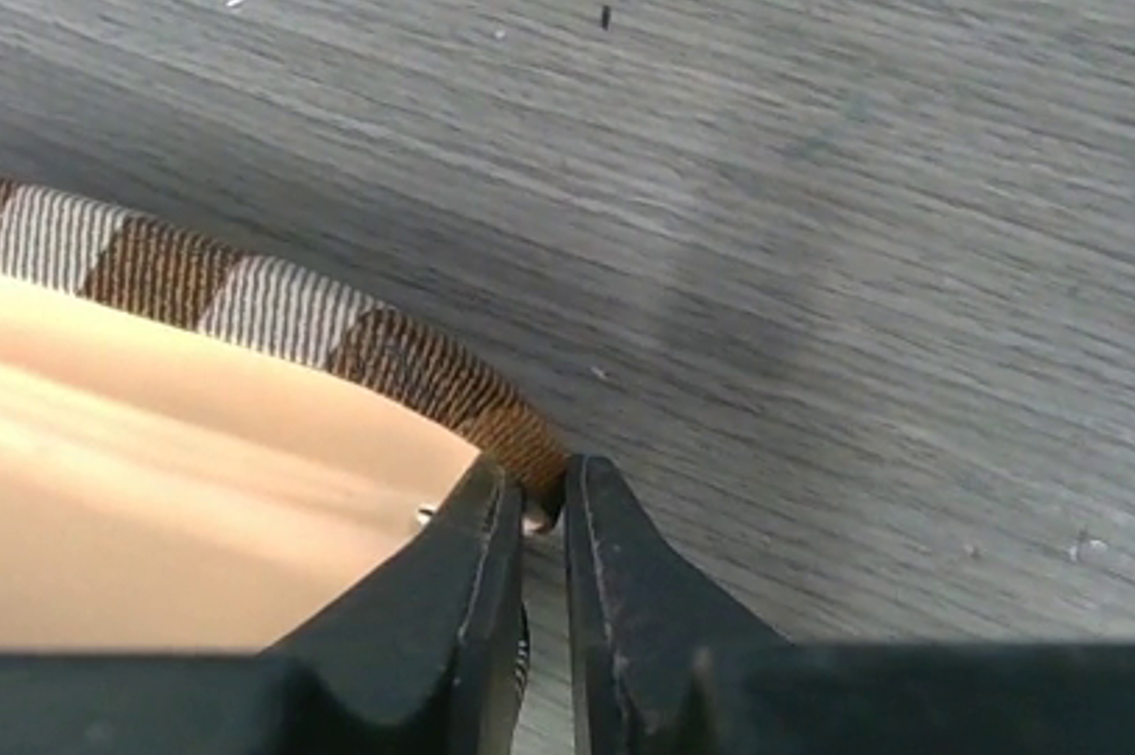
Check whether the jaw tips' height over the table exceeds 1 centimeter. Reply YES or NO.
YES

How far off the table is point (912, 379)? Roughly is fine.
It's 0 centimeters up.

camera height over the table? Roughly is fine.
The camera is at 16 centimeters.

